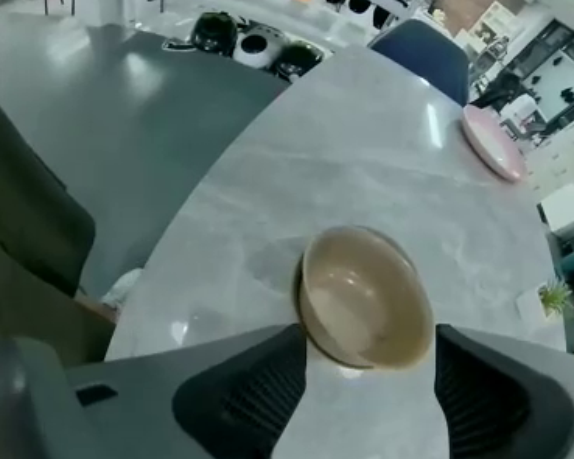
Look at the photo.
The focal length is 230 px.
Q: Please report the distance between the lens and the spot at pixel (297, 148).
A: Approximately 29.3 centimeters
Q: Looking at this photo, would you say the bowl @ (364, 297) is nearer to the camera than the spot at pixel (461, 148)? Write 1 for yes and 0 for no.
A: 1
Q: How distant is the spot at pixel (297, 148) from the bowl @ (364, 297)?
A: Approximately 19.5 centimeters
